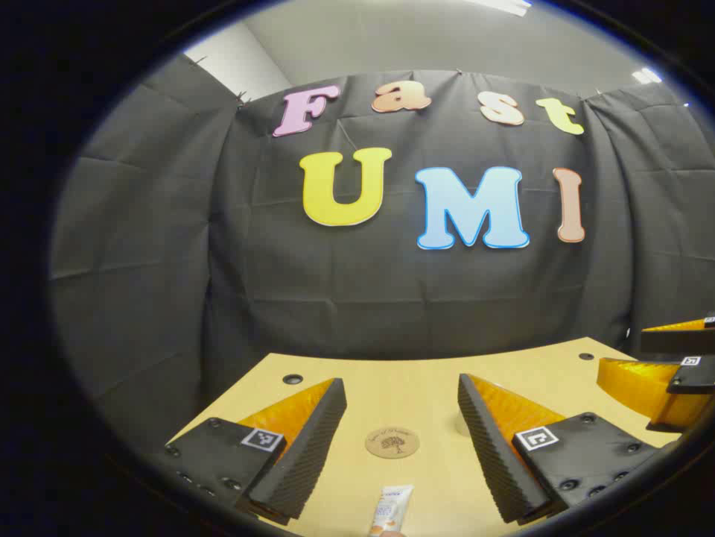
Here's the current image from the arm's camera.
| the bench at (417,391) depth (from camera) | 19.4in |
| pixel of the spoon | Not in this picture |
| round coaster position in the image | (392,441) |
